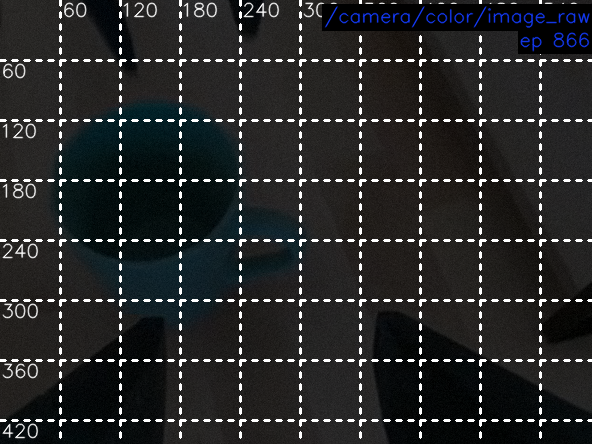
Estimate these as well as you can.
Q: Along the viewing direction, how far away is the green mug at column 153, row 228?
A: Somewhere near 358 millimeters.
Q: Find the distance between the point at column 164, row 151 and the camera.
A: About 312 millimeters from the camera.
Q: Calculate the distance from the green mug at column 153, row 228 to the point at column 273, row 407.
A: Straight line: 125 millimeters.
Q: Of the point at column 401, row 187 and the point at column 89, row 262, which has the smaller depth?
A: The point at column 89, row 262 is the nearer one.
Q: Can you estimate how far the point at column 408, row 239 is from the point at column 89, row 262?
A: Straight line: 190 millimeters.
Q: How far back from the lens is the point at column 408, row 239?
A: Its depth is about 368 millimeters.
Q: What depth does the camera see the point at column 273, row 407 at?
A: I'd estimate 313 millimeters.
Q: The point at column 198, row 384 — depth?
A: 317 millimeters, roughly.
